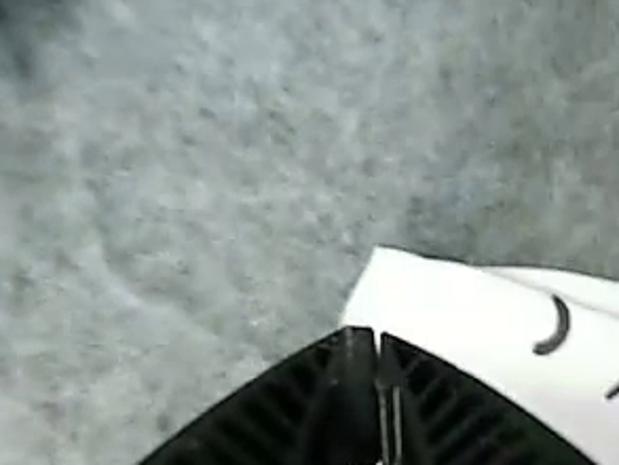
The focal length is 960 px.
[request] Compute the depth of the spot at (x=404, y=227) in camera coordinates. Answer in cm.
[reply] 16.5 centimeters
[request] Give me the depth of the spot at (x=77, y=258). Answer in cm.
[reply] 17.1 centimeters
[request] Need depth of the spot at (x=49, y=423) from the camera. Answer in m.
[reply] 0.180 meters
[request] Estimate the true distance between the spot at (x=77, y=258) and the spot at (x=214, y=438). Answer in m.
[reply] 0.073 meters
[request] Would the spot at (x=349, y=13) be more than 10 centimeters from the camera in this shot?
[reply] yes
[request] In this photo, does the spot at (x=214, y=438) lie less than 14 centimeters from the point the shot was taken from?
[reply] yes
